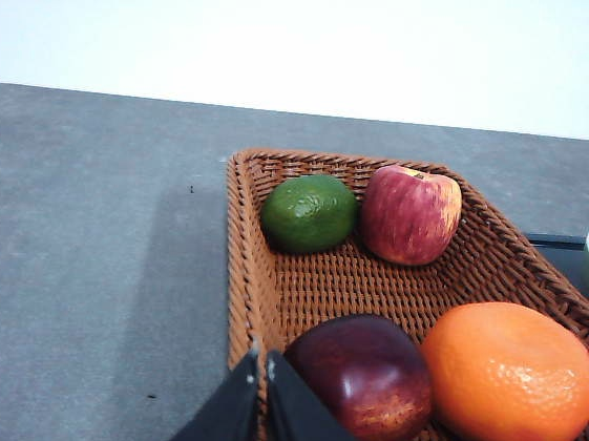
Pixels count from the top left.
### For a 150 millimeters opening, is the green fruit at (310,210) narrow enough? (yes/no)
Yes

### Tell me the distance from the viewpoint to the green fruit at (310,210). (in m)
0.334 meters

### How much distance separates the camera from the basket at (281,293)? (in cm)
32.3 centimeters

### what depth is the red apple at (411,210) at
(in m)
0.330 meters

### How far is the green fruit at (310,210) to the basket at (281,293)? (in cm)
6.2 centimeters

